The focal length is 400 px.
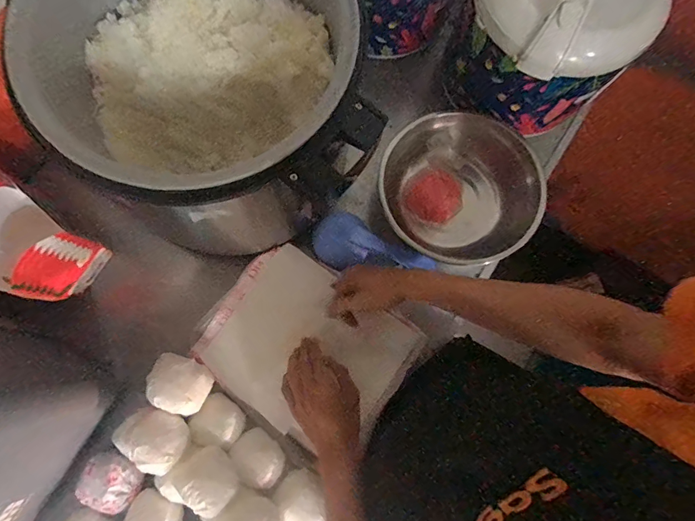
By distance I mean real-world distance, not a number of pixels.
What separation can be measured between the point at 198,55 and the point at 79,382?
48.0 cm

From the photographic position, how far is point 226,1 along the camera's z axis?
0.485 m

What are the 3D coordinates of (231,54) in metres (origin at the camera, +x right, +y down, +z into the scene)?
(-0.146, -0.256, 0.484)

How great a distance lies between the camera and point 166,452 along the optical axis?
512mm

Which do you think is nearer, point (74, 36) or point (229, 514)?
point (74, 36)

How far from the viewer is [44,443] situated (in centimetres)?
49.6

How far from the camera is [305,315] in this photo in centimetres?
64.3

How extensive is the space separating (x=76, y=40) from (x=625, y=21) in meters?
0.673

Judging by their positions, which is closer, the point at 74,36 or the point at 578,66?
the point at 74,36

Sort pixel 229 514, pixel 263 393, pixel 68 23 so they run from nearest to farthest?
pixel 68 23 → pixel 229 514 → pixel 263 393

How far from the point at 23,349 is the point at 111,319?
0.120 metres

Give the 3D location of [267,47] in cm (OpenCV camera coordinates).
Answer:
(-9.9, -25.8, 47.5)

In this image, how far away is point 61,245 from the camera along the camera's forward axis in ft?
1.604

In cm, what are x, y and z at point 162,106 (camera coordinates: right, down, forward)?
(-24.6, -20.3, 50.5)

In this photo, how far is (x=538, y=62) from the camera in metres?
0.528

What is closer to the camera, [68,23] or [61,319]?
[68,23]

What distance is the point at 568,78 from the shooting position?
0.535 metres

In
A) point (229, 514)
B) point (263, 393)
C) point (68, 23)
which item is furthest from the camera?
point (263, 393)

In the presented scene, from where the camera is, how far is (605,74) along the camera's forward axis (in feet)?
1.774

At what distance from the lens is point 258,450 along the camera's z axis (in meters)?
0.573

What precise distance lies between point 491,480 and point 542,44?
1.725 ft

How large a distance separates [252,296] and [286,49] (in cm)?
36.2

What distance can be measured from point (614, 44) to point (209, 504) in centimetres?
78.4
